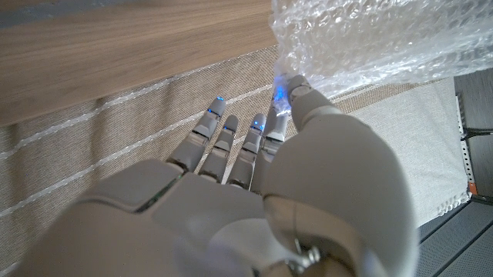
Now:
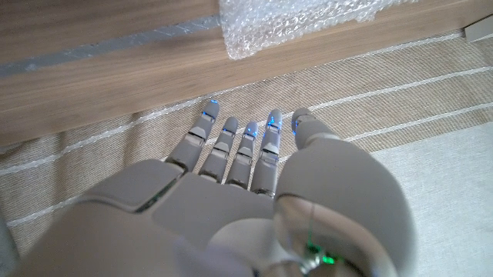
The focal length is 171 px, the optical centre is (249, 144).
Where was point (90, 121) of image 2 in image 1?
[48, 109]
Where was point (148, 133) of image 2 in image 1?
[116, 118]
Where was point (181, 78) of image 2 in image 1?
[146, 52]
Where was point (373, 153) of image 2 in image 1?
hidden
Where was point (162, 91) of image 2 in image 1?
[127, 68]
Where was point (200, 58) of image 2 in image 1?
[164, 28]
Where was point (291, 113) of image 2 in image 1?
[257, 90]
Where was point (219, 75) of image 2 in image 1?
[185, 51]
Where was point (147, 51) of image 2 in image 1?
[110, 16]
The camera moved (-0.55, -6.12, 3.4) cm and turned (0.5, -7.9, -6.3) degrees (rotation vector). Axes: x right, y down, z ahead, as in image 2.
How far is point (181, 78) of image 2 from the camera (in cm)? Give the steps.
In image 1: (146, 52)
Lens distortion: small, but non-square pixels can throw off triangulation
Estimated depth ≈ 29.7 cm
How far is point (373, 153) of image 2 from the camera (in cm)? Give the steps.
In image 1: hidden, so can't triangulate
Estimated depth ≈ 52.0 cm
